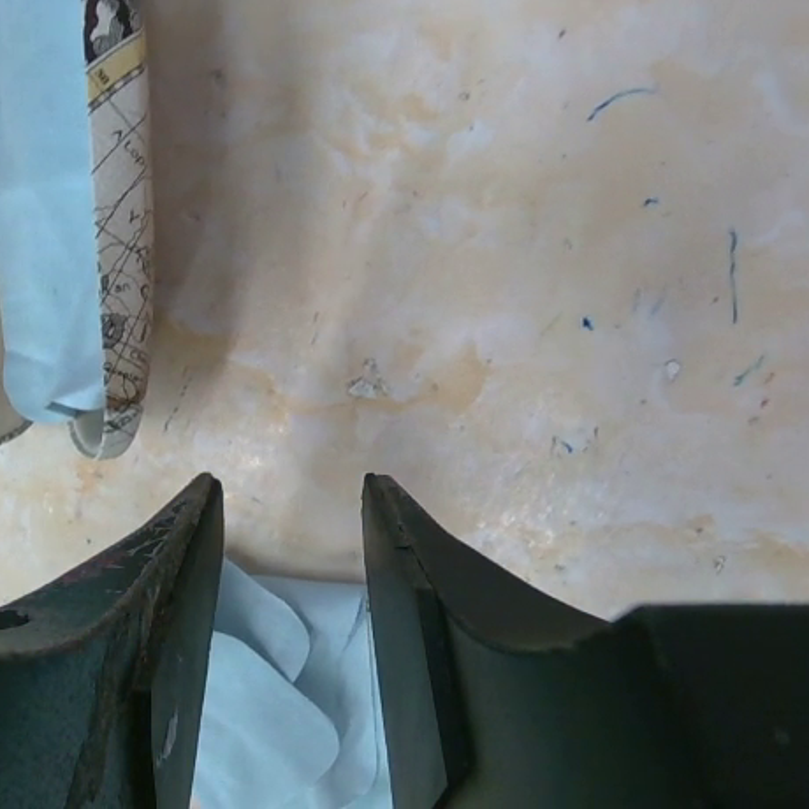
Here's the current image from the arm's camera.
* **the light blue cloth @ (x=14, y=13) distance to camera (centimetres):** 18
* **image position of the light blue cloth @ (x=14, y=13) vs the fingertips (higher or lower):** higher
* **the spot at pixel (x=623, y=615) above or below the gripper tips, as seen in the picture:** below
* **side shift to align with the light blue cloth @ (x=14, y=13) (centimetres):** left 8
